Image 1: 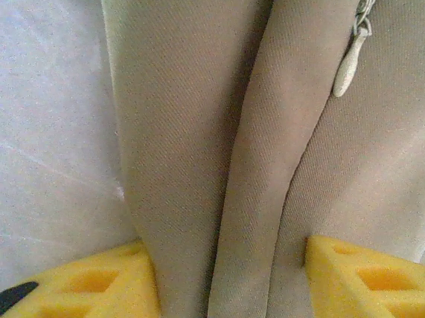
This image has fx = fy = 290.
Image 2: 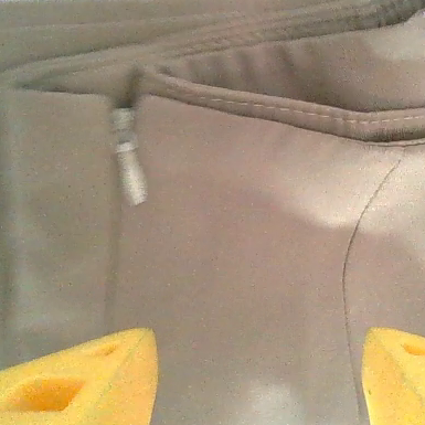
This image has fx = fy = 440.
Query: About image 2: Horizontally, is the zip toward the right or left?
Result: left
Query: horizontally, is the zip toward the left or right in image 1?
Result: right
